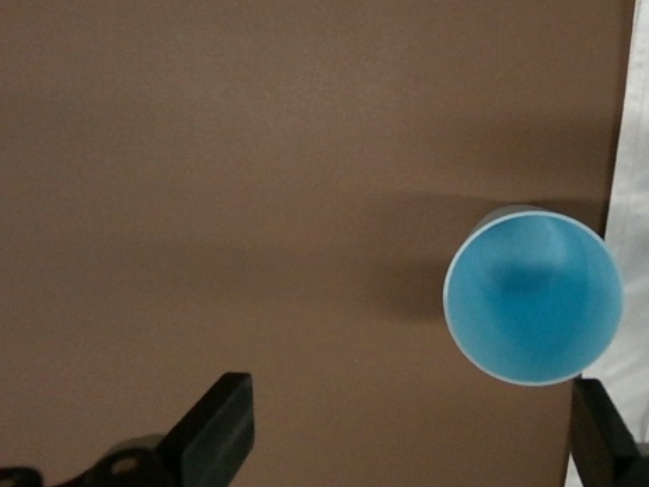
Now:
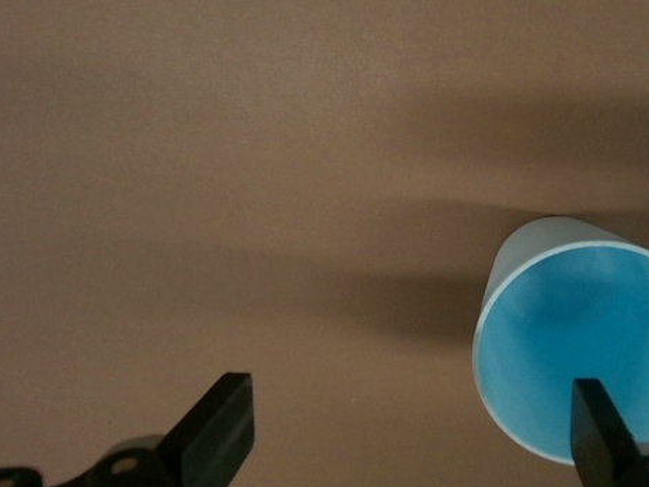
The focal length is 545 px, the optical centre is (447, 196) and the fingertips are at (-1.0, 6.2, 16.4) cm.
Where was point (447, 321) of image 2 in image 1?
[432, 293]
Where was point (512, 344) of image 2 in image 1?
[481, 305]
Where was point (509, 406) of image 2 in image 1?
[477, 345]
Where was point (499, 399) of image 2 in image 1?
[469, 339]
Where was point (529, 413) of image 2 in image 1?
[496, 354]
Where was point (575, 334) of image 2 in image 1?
[535, 299]
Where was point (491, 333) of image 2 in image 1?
[463, 295]
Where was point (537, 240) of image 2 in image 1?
[495, 218]
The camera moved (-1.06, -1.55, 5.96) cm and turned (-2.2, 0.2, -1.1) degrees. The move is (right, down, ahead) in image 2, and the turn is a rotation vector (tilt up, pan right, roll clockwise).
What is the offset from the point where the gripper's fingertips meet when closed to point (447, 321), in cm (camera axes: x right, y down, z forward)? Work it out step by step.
Same point in image 1: (432, 293)
Lens distortion: small
Without the rotation = (432, 293) rotated by (2.2, -0.2, 1.1) degrees = (429, 271)
Shift in y = 271 - 321 = -50 px
Pixels from centre = 271 - 196 = 75 px
Depth = (focal length * move down - pixels from centre * move ahead) / shift = (545 * (-1.55) - 75 * 5.96) / (-50) = (-844.75 - 447) / (-50) = -1291.75 / (-50) = 25.8 cm
Right of the camera = (x - centre x) * depth / focal length = (447 - 447) * 25.8 / 545 = 0.0 cm
Down from the camera = (y - centre y) * depth / focal length = (321 - 196) * 25.8 / 545 = 5.9 cm
From the fingertips = (right, down, depth) - fingertips = (0.0, 5.9, 25.8) - (-1.0, 6.2, 16.4) = (1.0, -0.3, 9.4) cm
Is that point where the fingertips would close? no
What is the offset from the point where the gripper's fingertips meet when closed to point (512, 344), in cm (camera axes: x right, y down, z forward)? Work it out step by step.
Same point in image 1: (481, 305)
Lens distortion: small
Without the rotation = (481, 305) rotated by (2.2, -0.2, 1.1) degrees = (477, 284)
Shift in y = 284 - 344 = -60 px
Pixels from centre = 284 - 196 = 88 px
Depth = (focal length * move down - pixels from centre * move ahead) / shift = (545 * (-1.55) - 88 * 5.96) / (-60) = (-844.75 - 524.48) / (-60) = -1369.23 / (-60) = 22.8 cm
Right of the camera = (x - centre x) * depth / focal length = (512 - 447) * 22.8 / 545 = 2.7 cm
Down from the camera = (y - centre y) * depth / focal length = (344 - 196) * 22.8 / 545 = 6.2 cm
From the fingertips = (right, down, depth) - fingertips = (2.7, 6.2, 22.8) - (-1.0, 6.2, 16.4) = (3.7, 0.0, 6.4) cm
Is that point where the fingertips would close? no
